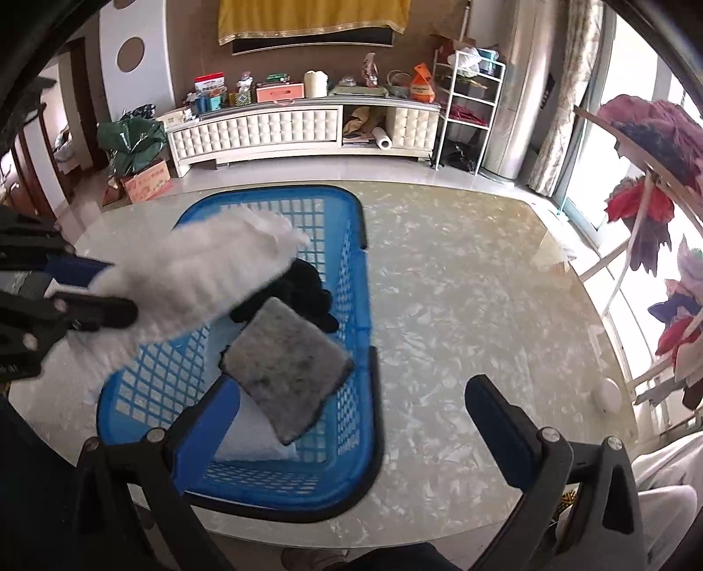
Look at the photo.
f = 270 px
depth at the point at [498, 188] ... 58.6 inches
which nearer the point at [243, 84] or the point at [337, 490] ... The point at [337, 490]
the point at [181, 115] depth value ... 42.0 inches
